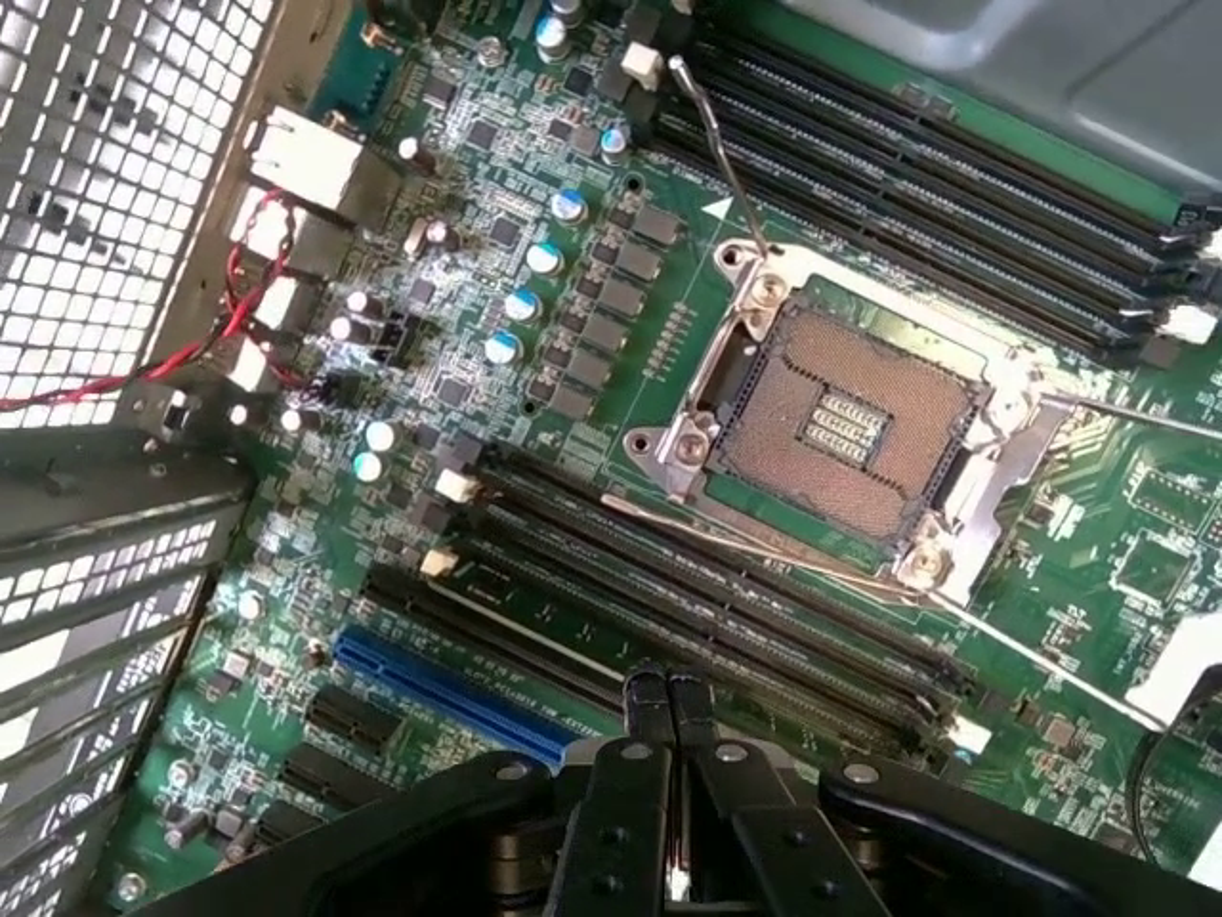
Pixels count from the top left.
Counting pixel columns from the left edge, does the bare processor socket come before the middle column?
no
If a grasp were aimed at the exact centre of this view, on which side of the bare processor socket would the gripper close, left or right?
left
